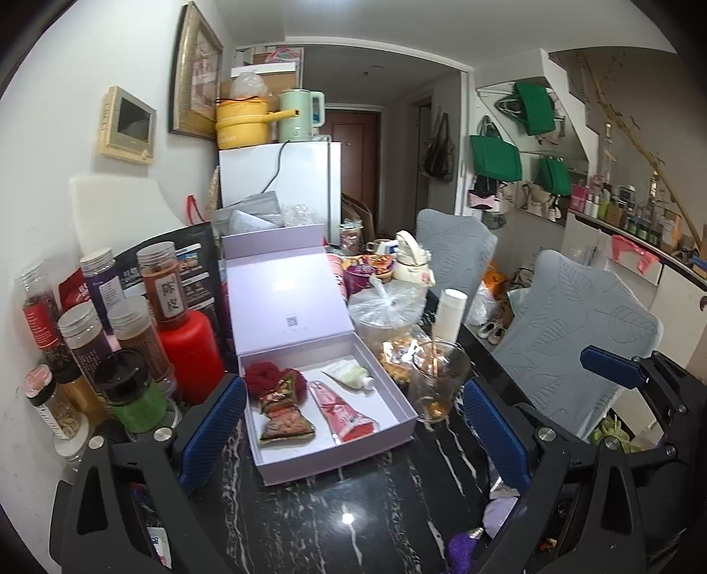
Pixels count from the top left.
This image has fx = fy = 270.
What distance separates pixel <264, 195> from the camera (inches)?
The depth of pixel <264, 195> is 25.1 inches.

What distance separates pixel <457, 272> from the camera (inches)?
The depth of pixel <457, 272> is 32.3 inches.

What distance separates pixel <414, 126> from the camera (inches)?
The depth of pixel <414, 126> is 109.2 inches.

What distance separates pixel <212, 283> from the camera (inches)?
The depth of pixel <212, 283> is 17.8 inches.

What distance separates pixel <529, 239> from the camera (inches)?
The depth of pixel <529, 239> is 77.5 inches.

What distance separates pixel <428, 115> from the camera (inches)?
The depth of pixel <428, 115> is 99.4 inches.

How far from the camera would you say pixel <411, 515> is (inches)?
Measured from the camera, pixel <411, 515> is 10.0 inches away.

Can you estimate how far pixel <264, 195> is from pixel <411, 515> (inches)?
The direct distance between pixel <411, 515> and pixel <264, 195> works out to 28.5 inches.

